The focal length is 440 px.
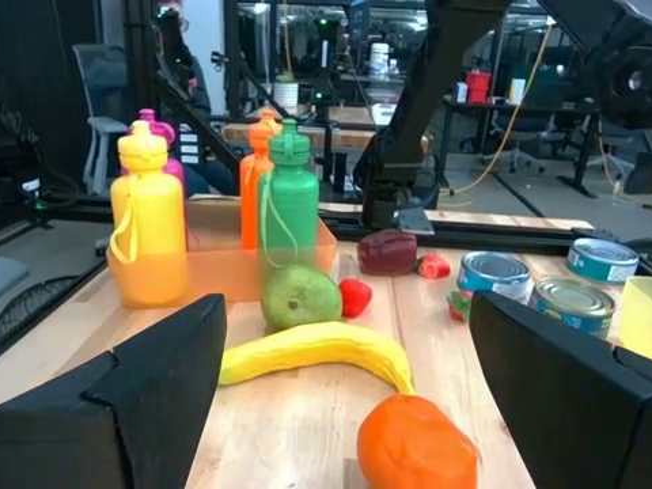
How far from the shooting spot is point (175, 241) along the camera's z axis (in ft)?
1.541

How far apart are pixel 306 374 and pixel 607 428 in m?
0.351

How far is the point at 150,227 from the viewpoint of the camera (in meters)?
0.444

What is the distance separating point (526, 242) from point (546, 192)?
3674mm

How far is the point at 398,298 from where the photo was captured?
0.539 metres

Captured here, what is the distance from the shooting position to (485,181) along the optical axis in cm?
417.2

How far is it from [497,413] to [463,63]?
0.385m

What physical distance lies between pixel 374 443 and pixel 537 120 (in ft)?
15.567

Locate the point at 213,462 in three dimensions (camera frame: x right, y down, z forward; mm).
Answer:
(-79, 153, 308)

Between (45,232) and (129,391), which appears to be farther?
(45,232)

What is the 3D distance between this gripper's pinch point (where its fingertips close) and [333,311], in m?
0.323

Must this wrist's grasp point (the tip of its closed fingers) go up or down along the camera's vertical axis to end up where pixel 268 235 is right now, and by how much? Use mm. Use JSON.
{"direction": "up", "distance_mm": 28}

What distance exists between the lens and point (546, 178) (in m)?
4.417

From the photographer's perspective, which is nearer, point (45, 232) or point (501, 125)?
point (45, 232)

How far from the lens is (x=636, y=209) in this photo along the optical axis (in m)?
3.602

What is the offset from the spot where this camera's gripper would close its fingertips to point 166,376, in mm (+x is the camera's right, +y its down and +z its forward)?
(-35, 5, -36)

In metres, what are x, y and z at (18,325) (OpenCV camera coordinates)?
(-0.312, 0.082, 0.439)

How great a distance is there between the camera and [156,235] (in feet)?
1.476

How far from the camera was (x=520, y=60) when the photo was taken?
3712 mm

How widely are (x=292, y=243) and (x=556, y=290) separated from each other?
0.296m

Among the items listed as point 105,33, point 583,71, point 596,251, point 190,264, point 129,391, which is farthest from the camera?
point 105,33

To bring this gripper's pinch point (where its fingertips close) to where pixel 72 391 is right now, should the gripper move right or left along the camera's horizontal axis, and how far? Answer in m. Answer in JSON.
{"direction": "left", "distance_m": 0.044}

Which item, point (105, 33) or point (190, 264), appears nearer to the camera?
point (190, 264)

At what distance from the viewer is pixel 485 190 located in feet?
12.736

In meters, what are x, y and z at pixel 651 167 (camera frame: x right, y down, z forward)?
(0.193, -0.046, 0.263)

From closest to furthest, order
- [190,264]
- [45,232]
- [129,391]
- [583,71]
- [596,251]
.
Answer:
[129,391] < [583,71] < [190,264] < [596,251] < [45,232]

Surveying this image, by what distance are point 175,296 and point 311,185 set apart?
0.196 metres
